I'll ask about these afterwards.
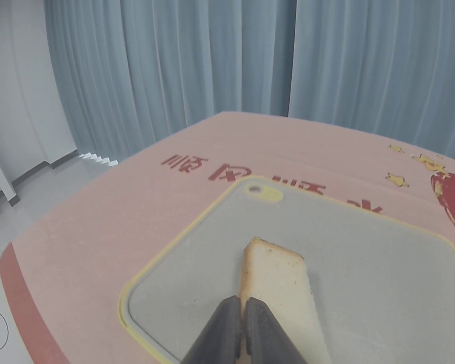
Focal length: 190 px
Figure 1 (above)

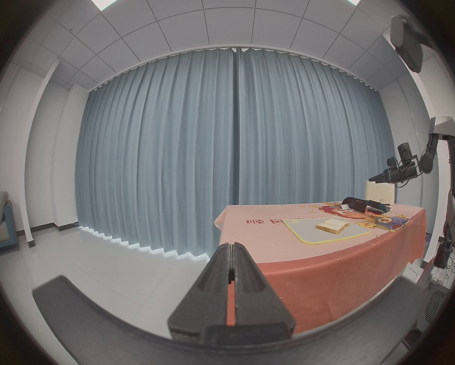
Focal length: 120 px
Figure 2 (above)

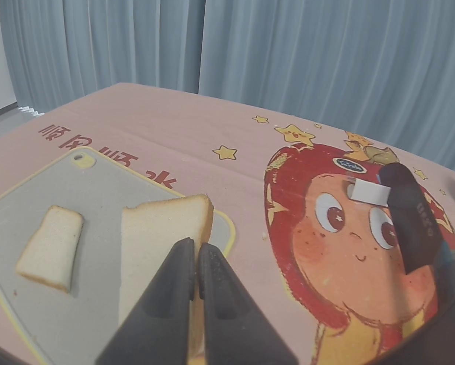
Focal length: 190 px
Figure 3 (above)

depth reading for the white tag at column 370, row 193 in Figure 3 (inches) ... 9.6
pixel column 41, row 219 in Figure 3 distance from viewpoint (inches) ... 5.7
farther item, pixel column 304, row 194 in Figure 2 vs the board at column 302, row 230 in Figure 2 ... pixel column 304, row 194 in Figure 2
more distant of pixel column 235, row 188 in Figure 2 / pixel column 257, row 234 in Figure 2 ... pixel column 235, row 188 in Figure 2
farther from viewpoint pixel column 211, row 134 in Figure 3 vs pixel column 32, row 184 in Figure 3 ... pixel column 211, row 134 in Figure 3
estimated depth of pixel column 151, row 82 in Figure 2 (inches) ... 51.7
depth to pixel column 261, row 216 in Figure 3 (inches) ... 8.4
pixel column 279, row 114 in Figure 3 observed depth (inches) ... 17.1
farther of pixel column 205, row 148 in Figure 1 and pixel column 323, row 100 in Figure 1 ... pixel column 323, row 100 in Figure 1
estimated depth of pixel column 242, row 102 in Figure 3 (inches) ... 36.7
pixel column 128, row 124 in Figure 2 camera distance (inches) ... 51.5
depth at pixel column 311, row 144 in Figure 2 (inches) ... 48.3
